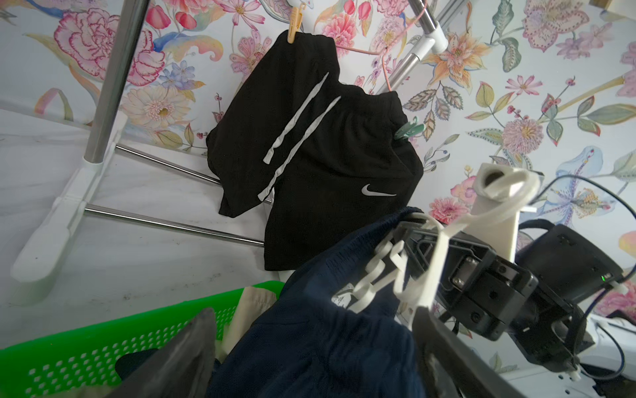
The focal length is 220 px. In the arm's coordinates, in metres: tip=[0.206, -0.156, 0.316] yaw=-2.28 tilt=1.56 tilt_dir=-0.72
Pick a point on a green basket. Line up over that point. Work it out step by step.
Green basket: at (58, 362)
Spot straight below the gripper: below the image
Offset right in the image ≈ -0.097 m
Offset up in the image ≈ 0.046 m
Image right, in the arm's axes = (cos(yaw), sin(yaw)) = (cos(-2.28), sin(-2.28)) = (-0.651, -0.759)
Image up, in the arm's axes = (-sin(yaw), cos(yaw)) = (0.759, -0.651)
Move = offset right × image right + offset up × image up = -0.097 × (-0.651, -0.759) + 0.046 × (0.759, -0.651) = (0.098, 0.044) m
Target = tip + move = (0.206, -0.156) + (0.098, 0.044) = (0.304, -0.112) m
Distance to move = √(0.098² + 0.044²) = 0.107 m
Lined up already (within 0.02 m)? 0.107 ≥ 0.02, so no
